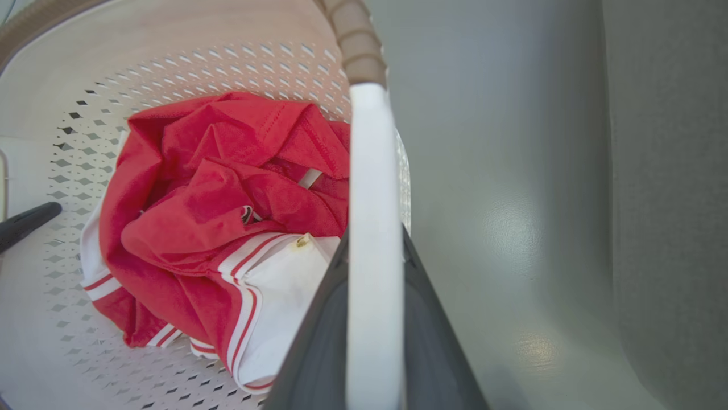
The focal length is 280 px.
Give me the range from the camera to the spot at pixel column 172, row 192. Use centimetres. 17.5 centimeters
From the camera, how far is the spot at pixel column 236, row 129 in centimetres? 17.8 centimeters
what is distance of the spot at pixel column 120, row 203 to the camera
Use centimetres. 16.8 centimeters
